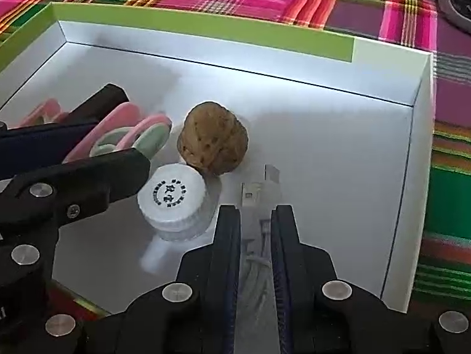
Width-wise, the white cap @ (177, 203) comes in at 1.0in.
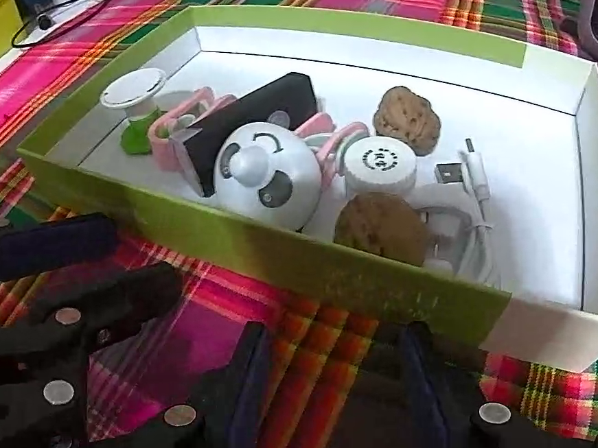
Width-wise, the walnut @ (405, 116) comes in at 1.1in.
